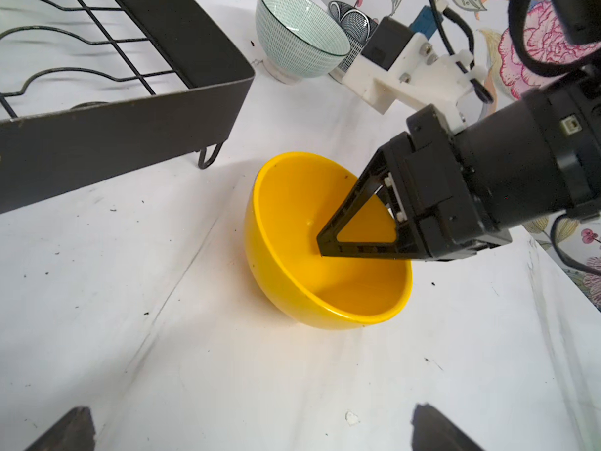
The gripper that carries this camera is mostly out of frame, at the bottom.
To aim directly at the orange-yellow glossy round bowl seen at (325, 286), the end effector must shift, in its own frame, down.
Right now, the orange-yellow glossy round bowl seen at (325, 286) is 154 millimetres from the gripper tips.
